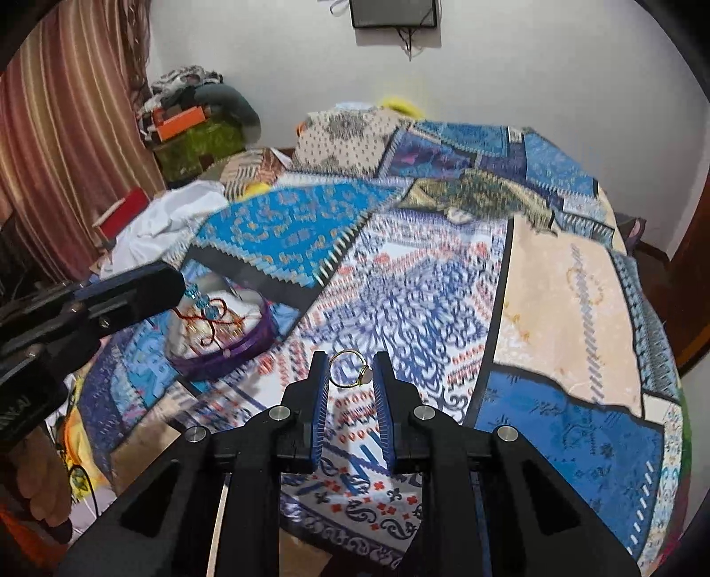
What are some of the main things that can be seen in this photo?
A black gripper, a ring, a bed with a patterned patchwork cover, a purple-rimmed container of jewellery-like items, a striped curtain and a pile of belongings can be seen.

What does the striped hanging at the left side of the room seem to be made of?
It seems to be made of fabric.

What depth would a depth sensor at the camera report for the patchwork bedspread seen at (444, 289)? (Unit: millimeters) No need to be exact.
The patchwork bedspread seen at (444, 289) has a depth from the camera of 195 millimetres.

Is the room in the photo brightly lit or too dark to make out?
Lit well enough to see clearly

